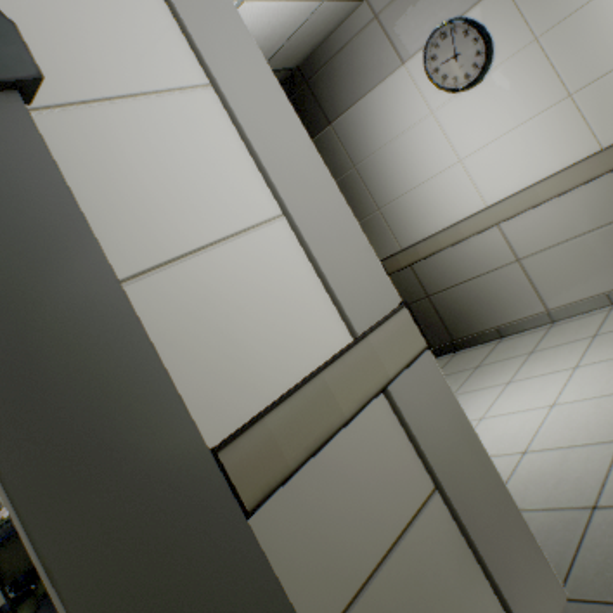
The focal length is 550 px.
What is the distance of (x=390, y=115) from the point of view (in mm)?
5077

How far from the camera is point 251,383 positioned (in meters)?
1.52

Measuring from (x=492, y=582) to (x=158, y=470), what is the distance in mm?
1223

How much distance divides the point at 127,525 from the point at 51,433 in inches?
9.4

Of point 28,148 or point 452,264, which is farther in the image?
point 452,264

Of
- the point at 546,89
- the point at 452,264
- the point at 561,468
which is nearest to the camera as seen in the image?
the point at 561,468

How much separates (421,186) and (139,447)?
4.47 metres

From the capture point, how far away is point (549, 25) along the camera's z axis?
13.2ft

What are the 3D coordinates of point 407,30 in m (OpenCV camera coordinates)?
(0.88, -2.41, 4.65)

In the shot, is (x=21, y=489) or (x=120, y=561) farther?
(x=120, y=561)

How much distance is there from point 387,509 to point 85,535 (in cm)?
91

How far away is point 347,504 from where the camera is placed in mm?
1610

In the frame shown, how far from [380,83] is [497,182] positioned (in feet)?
4.61

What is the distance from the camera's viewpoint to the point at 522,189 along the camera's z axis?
15.1ft

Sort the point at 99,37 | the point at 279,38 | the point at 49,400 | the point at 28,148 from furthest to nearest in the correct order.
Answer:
the point at 279,38 → the point at 99,37 → the point at 28,148 → the point at 49,400

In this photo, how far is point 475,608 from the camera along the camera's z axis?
181 cm

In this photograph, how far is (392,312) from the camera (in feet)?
6.31

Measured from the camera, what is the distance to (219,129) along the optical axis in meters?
1.73

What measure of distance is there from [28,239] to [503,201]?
4288 mm

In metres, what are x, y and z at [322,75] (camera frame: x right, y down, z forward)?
(0.16, -2.32, 5.33)

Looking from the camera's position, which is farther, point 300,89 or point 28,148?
point 300,89

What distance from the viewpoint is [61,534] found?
1.06 meters

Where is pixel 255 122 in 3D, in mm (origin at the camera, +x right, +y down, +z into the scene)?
(-175, -630, 1814)
